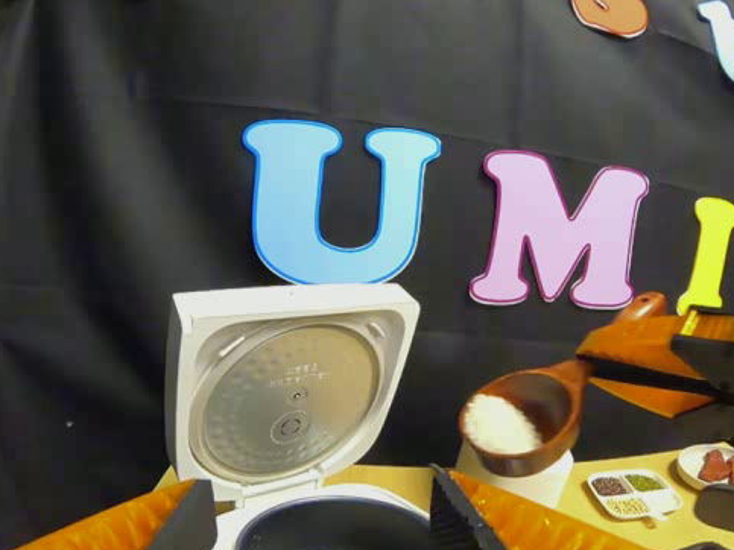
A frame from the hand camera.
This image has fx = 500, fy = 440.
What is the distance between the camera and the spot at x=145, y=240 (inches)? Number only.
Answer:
28.9
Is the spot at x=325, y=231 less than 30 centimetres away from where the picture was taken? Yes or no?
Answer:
no
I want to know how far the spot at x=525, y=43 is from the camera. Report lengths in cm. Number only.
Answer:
79.5
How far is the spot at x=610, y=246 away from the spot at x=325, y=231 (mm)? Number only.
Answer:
550
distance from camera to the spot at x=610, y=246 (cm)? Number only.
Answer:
86.7
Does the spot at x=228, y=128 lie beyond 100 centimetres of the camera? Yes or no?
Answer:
no
